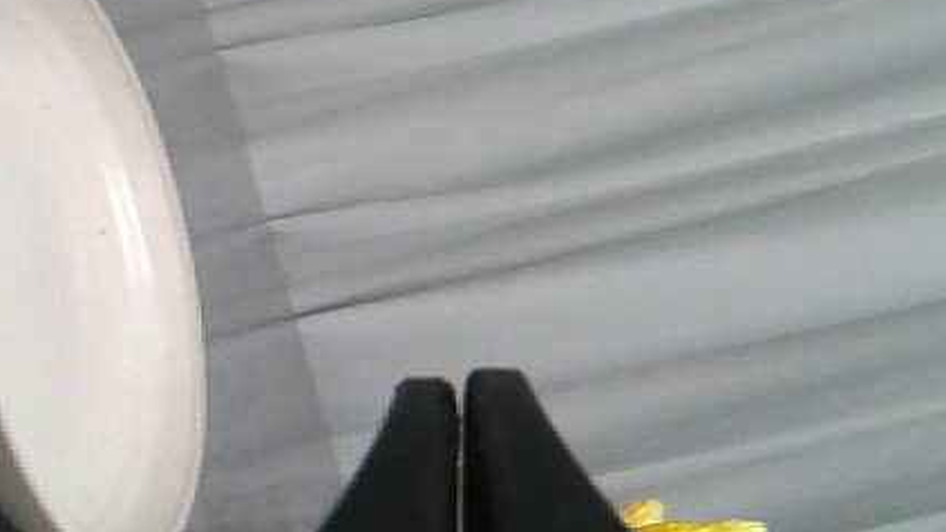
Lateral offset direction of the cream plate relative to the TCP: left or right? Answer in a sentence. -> Horizontally, the cream plate is offset from the gripper to the left.
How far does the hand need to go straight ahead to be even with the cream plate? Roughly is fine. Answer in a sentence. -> The fingertips would draw level with the cream plate after a forward move of 24 centimeters.
